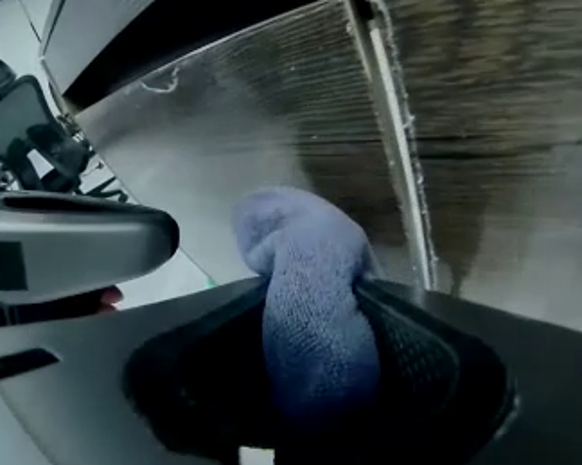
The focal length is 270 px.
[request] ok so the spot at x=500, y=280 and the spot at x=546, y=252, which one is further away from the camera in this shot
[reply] spot at x=500, y=280
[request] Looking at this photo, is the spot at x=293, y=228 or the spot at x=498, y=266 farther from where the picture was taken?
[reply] spot at x=498, y=266
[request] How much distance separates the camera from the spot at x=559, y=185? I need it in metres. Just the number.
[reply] 0.075
